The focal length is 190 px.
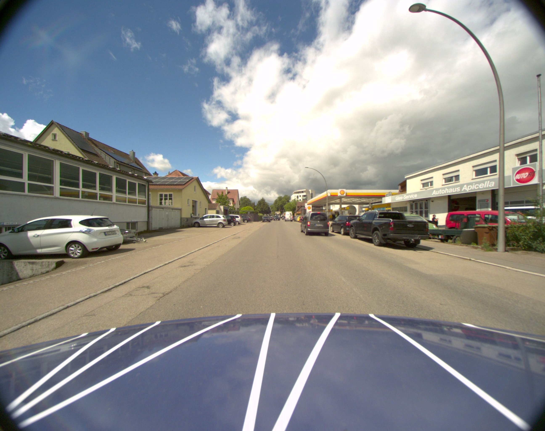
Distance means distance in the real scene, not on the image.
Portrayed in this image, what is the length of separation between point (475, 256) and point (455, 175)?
17.7 meters

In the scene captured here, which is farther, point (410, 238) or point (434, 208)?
point (434, 208)

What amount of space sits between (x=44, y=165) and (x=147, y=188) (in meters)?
5.88

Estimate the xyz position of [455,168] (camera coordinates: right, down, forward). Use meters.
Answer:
(19.30, -5.16, 20.33)

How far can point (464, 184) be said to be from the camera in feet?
63.2

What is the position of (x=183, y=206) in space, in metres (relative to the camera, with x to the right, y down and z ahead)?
(-10.31, -1.27, 21.99)

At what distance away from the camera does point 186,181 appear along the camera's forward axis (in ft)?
76.3

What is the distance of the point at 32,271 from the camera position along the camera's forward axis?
601 cm

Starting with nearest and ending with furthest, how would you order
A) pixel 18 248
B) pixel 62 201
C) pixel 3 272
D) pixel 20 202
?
pixel 3 272 → pixel 18 248 → pixel 20 202 → pixel 62 201

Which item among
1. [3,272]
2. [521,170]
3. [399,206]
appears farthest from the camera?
[399,206]

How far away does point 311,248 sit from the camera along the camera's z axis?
9779 millimetres

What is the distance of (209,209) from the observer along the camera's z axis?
3474 cm

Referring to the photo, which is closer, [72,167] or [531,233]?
[531,233]

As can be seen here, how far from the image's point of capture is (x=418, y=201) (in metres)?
25.6

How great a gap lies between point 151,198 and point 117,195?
6.86 meters

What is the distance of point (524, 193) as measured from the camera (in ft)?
48.5

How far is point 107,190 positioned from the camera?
15016 millimetres

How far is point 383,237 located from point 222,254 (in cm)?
750

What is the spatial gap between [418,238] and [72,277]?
12433mm

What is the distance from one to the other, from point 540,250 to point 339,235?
394 inches

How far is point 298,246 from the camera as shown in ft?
33.8

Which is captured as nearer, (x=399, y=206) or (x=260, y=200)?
(x=399, y=206)

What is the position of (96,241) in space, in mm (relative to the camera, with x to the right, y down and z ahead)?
(-6524, 872, 7046)
